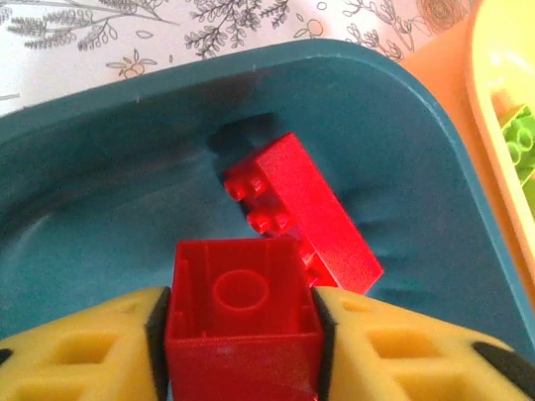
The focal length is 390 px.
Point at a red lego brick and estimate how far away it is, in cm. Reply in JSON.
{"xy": [244, 341], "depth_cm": 7.5}
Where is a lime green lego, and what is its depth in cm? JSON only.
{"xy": [523, 136], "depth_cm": 21.9}
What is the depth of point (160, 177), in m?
0.148
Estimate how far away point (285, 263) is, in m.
0.094
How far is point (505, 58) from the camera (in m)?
0.235
